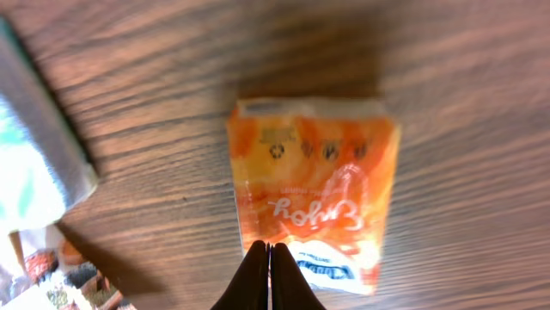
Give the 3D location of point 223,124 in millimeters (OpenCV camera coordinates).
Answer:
(-19, -12, 112)

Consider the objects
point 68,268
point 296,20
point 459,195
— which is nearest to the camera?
point 296,20

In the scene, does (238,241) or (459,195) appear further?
(238,241)

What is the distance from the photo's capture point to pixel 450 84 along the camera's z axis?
0.096 metres

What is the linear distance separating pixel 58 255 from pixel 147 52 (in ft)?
0.364

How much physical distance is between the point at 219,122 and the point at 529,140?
0.116m

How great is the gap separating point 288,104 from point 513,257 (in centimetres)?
12.5

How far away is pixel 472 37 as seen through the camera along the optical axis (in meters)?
0.089

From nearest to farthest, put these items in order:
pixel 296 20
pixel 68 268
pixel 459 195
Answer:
pixel 296 20, pixel 459 195, pixel 68 268

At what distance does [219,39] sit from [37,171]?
0.266 feet

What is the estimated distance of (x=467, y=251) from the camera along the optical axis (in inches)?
5.03

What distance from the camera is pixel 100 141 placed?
0.121 meters

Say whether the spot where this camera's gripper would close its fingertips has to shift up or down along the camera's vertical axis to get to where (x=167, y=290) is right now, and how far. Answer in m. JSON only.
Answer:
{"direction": "down", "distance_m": 0.046}

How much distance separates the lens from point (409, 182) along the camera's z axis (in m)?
0.115

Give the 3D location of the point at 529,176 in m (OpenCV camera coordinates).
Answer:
(0.101, 0.009, 0.108)

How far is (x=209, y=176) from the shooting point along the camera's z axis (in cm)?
12.4

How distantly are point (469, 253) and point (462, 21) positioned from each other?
0.102 meters

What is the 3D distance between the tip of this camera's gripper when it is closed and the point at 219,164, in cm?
4.6

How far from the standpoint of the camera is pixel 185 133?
115 millimetres

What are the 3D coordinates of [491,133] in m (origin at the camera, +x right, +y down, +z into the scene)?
(0.081, -0.008, 0.102)

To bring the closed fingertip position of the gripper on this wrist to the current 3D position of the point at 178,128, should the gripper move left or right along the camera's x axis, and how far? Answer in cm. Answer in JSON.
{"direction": "left", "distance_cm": 3.8}

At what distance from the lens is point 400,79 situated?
0.097 metres

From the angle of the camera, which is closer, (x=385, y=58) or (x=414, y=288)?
(x=385, y=58)

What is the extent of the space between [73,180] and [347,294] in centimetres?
14.1

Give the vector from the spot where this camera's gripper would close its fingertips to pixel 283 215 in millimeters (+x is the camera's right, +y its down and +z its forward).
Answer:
(4, -12, 7)

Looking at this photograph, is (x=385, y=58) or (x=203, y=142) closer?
(x=385, y=58)

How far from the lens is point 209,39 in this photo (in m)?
0.098
